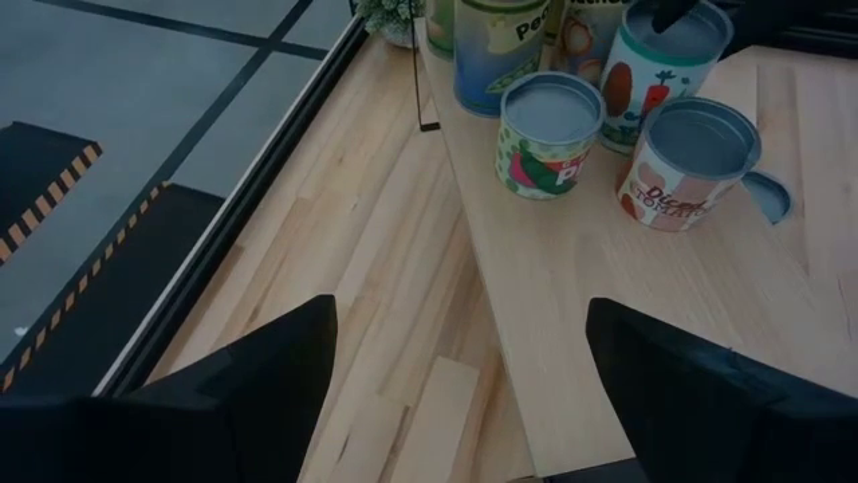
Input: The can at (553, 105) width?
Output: 5.9 centimeters
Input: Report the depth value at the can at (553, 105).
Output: 28.0 centimeters
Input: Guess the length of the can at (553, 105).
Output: 8.3 centimeters
